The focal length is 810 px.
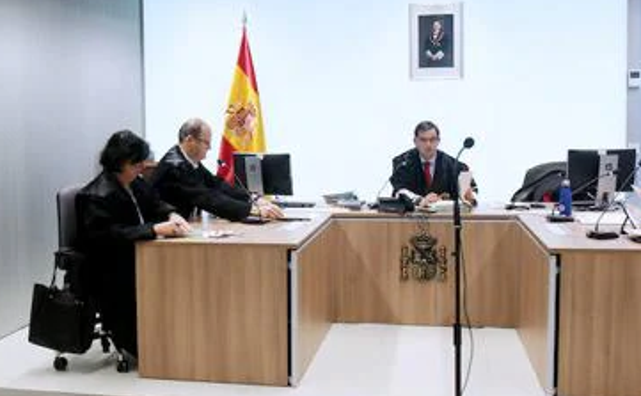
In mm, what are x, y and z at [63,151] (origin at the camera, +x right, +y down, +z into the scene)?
(-1784, -320, 5447)

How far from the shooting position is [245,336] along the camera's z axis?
3613 millimetres

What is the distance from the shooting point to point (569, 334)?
350 centimetres

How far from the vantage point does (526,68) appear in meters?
6.65

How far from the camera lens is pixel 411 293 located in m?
4.96

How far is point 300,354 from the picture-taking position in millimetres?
3694

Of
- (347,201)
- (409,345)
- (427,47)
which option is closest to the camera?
(409,345)

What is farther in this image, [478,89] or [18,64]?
[478,89]

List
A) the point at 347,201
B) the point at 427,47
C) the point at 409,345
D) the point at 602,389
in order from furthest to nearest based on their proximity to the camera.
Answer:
the point at 427,47 → the point at 347,201 → the point at 409,345 → the point at 602,389

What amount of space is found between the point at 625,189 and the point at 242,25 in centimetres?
342

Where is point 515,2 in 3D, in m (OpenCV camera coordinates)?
(1.56, -1.57, 6.63)

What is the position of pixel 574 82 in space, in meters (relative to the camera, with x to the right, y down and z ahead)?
(2.01, -0.92, 6.61)

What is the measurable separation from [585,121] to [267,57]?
264 centimetres

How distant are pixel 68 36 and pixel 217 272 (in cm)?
273

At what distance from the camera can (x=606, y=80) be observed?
21.6ft

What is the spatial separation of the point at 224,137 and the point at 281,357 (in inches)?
131

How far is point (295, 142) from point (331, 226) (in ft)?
7.28

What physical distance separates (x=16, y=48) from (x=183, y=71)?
234 centimetres

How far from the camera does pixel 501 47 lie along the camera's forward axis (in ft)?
21.9

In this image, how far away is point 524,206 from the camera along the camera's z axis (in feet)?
17.5

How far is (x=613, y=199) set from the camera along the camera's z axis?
493 cm

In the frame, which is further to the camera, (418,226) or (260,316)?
(418,226)

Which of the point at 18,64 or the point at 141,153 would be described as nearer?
the point at 141,153
